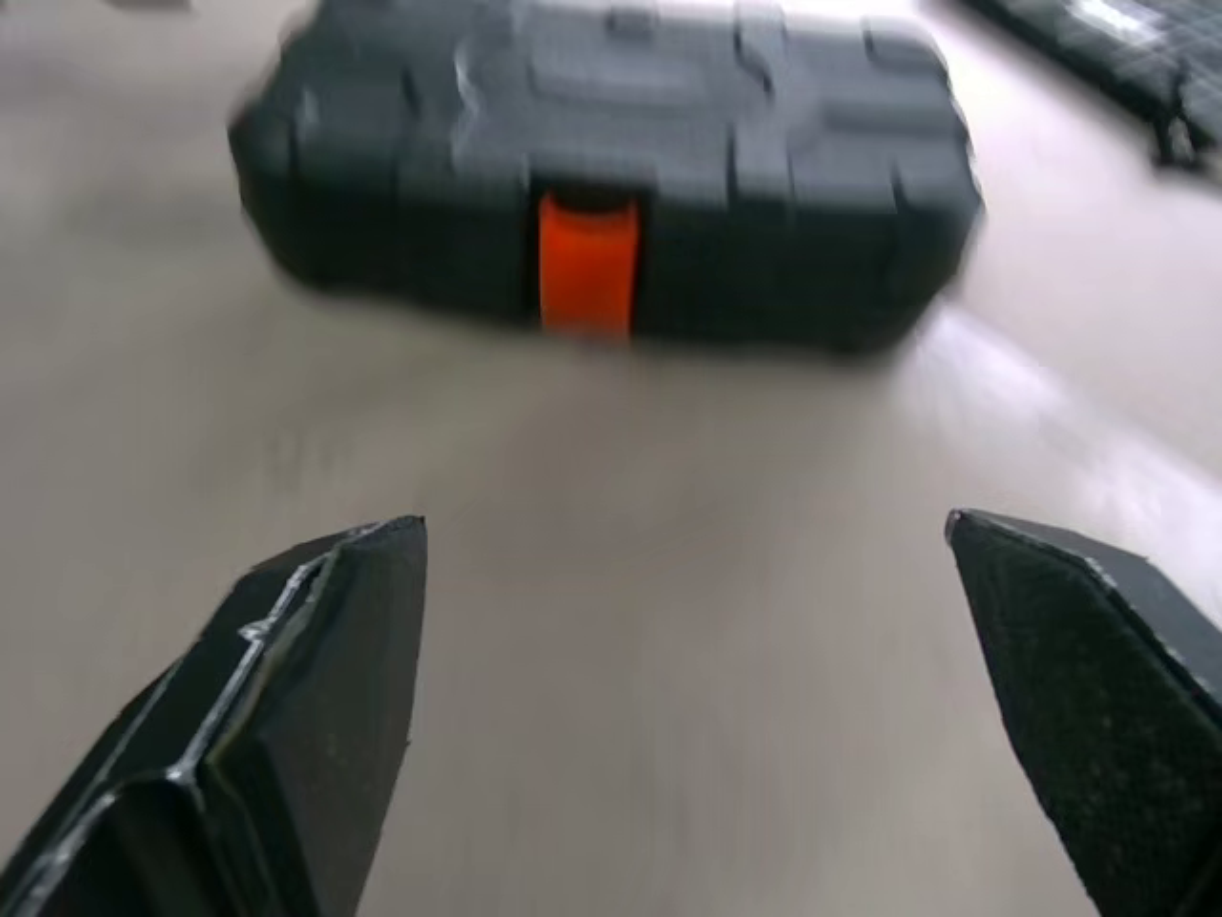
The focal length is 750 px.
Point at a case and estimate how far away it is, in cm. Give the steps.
Pixel: (613, 153)
Endpoints: (229, 136), (978, 190)
Apparent size = √((978 - 229)² + (190 - 136)²) = 751 px
True size ≈ 23.8 cm
Depth = focal length · true size / apparent size = 750 · 23.8 / 751 = 23.8 cm
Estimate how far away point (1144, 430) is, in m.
0.233
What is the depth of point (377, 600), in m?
0.079
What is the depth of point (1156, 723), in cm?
6.2
